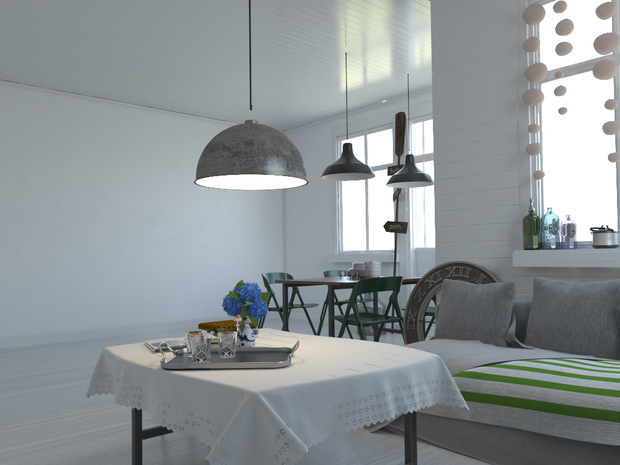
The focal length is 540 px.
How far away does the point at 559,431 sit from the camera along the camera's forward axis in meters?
2.76

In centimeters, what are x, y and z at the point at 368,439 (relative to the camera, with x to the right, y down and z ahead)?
(38, 128, 350)

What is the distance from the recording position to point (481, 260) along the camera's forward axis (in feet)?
15.5

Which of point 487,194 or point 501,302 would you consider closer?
point 501,302

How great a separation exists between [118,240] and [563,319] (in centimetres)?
674

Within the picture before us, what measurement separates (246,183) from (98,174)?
233 inches

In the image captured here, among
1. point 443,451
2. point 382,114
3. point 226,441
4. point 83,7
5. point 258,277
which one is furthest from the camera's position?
point 258,277

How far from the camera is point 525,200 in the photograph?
14.5ft

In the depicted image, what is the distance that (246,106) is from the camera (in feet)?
29.0

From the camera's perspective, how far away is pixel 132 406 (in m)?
2.51

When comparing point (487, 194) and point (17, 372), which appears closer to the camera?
point (487, 194)

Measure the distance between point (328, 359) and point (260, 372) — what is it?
15.1 inches

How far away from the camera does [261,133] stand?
2641 mm

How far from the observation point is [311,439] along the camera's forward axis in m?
2.07

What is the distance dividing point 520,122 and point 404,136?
12.8 feet

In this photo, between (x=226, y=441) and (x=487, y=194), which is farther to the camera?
(x=487, y=194)

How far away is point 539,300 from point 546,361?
2.36 feet

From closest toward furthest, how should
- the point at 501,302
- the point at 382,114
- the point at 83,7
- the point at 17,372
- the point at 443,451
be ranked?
the point at 443,451 → the point at 501,302 → the point at 83,7 → the point at 17,372 → the point at 382,114

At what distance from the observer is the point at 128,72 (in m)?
7.13

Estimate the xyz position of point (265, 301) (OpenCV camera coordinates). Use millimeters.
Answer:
(-234, 310, 2817)

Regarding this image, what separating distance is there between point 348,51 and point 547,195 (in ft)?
10.6

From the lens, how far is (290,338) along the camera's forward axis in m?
3.20

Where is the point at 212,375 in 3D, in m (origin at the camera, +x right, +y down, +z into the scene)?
(-0.40, 0.55, 2.21)
